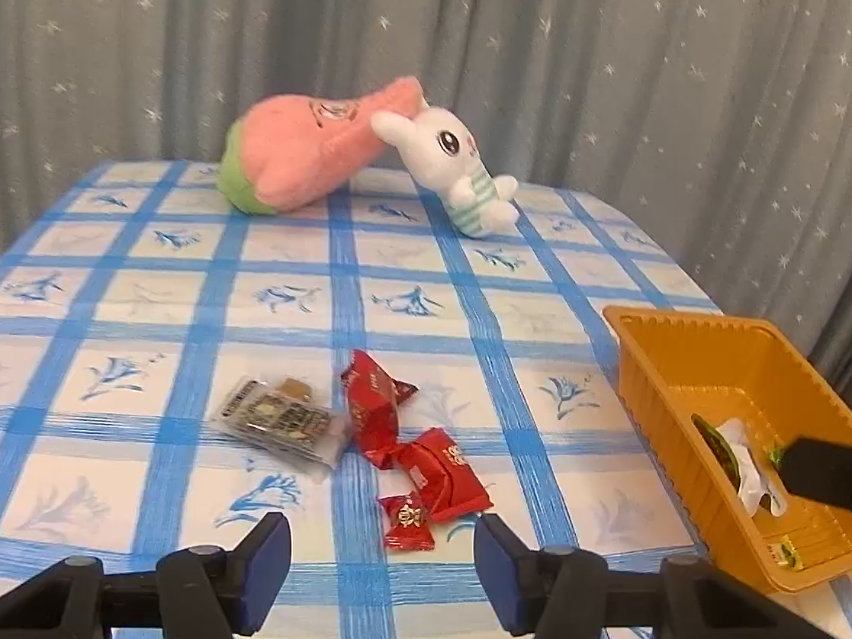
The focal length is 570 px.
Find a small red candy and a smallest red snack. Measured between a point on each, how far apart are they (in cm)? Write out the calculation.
Small red candy: pixel (448, 487), depth ~ 33.4 cm
Smallest red snack: pixel (406, 515), depth ~ 31.5 cm
Gap across the image ~ 2.8 cm
Depth gap = 33.4 - 31.5 = 1.9 cm
Distance = sqrt(gap across the image**2 + depth gap**2) = sqrt(2.8**2 + 1.9**2) = 3.4 cm
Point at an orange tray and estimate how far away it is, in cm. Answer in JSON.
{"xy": [715, 367], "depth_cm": 47.2}
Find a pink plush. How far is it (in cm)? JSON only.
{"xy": [291, 149], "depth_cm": 55.6}
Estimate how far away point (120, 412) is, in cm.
36.7
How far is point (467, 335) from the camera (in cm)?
48.9
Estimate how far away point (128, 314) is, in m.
0.451
